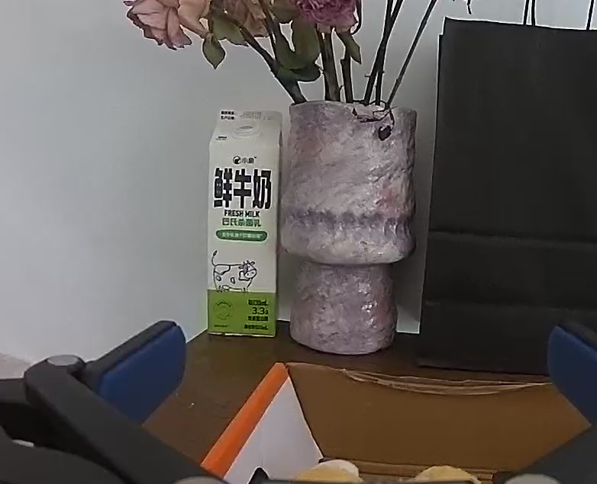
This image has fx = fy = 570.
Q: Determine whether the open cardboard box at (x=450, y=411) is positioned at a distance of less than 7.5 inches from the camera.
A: nope
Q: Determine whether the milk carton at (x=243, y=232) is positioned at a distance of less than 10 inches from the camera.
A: nope
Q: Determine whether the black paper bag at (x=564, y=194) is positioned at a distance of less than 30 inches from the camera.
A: yep
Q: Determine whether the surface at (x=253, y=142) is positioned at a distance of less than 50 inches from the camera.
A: yep
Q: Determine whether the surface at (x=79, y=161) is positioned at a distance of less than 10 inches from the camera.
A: nope
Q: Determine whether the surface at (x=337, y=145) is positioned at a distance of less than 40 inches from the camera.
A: yep
